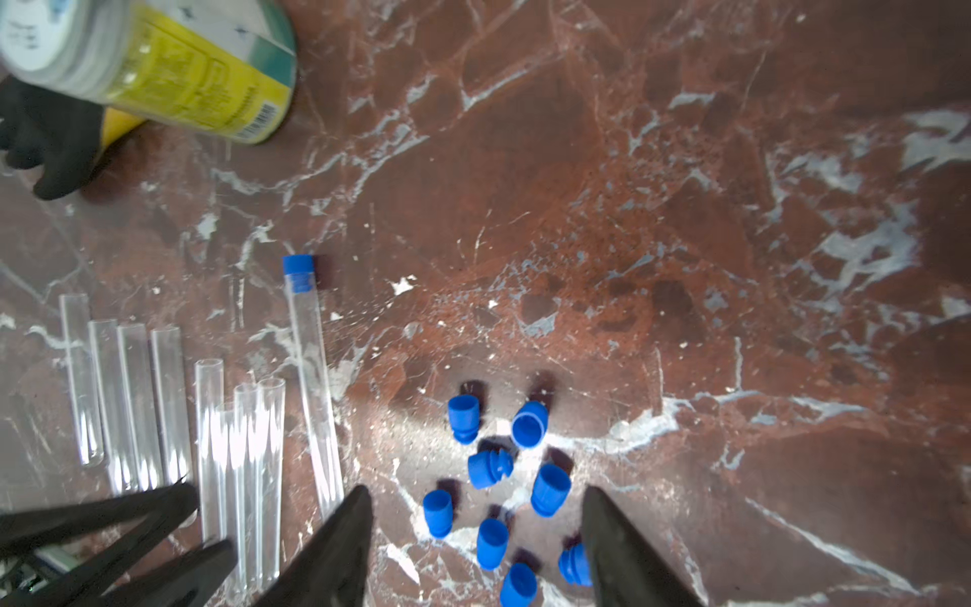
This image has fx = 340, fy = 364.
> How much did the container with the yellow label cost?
I can't tell what it cost from this photo.
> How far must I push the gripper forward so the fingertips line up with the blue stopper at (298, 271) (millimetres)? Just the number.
120
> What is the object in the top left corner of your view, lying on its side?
It's a container with a white lid and a yellow, white and green label.
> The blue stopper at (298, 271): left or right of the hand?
left
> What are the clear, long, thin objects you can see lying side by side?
They look like clear test tubes.
